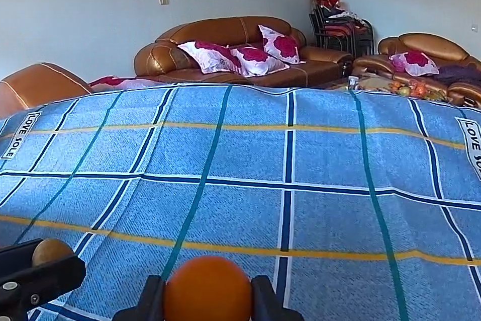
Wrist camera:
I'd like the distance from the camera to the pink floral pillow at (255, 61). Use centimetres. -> 228.7
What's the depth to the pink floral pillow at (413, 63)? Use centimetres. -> 231.5
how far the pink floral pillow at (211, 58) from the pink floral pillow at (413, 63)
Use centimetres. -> 206.1
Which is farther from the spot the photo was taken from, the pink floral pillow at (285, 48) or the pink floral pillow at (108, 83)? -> pink floral pillow at (285, 48)
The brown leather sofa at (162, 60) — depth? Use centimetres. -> 219.5
